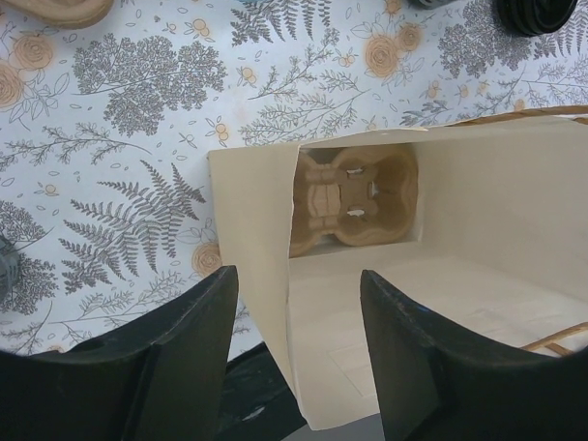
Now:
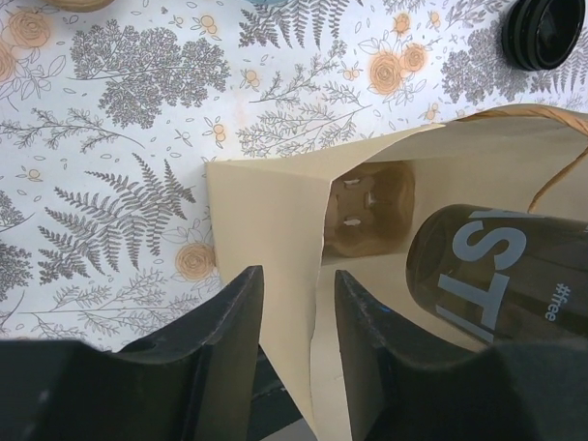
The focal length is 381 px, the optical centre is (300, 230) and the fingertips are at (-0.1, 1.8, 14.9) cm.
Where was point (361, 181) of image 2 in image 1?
[364, 171]
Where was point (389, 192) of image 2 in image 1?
[392, 182]
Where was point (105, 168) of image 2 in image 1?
[116, 177]
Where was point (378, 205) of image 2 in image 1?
[382, 195]
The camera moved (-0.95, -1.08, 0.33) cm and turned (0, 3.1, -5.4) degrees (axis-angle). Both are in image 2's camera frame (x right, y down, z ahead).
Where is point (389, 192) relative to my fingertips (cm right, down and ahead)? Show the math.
Same point in image 1: (392, 182)
Lens distortion: too large to triangulate
Estimated depth ≈ 36.5 cm
Right of the camera = (x - centre x) * depth / focal length = (389 - 300) * 36.5 / 381 = 8.5 cm
Down from the camera = (y - centre y) * depth / focal length = (192 - 230) * 36.5 / 381 = -3.6 cm
Offset = (right, down, depth) - fingertips = (8.5, -3.6, 36.5) - (-0.1, 1.8, 14.9) = (8.6, -5.4, 21.6) cm
Is that point where the fingertips would close? no
